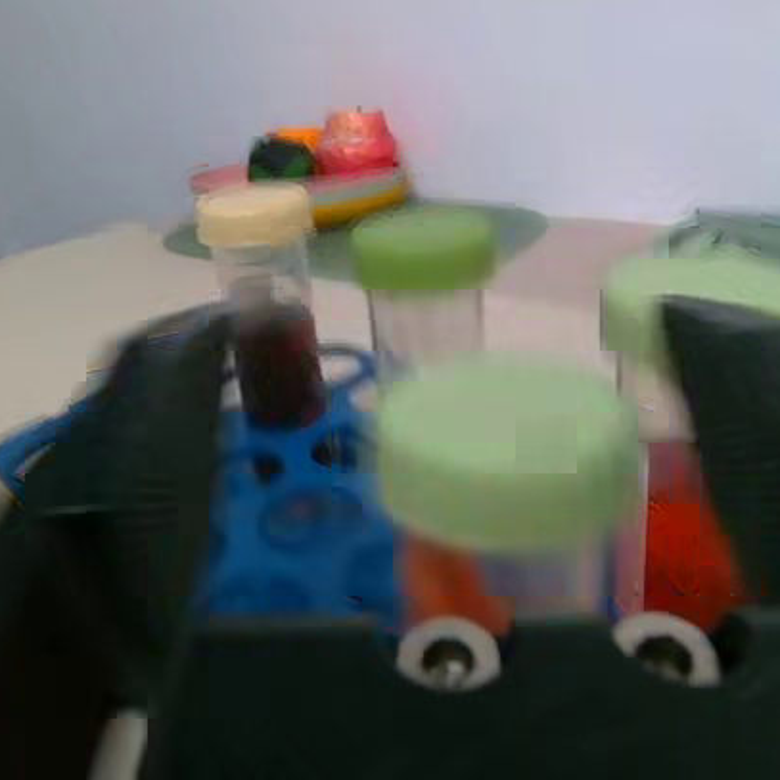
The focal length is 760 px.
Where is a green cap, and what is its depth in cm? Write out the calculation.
Location: (434, 248)
Endpoints: (353, 249), (495, 249)
Size in pixels = 495 − 353 = 142 px
Real size ≈ 3.1 cm
Depth = focal length × real size / size in pixels = 760 × 3.1 / 142 = 16.6 cm
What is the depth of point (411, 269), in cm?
16.1
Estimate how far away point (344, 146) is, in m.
0.675
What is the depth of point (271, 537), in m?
0.180
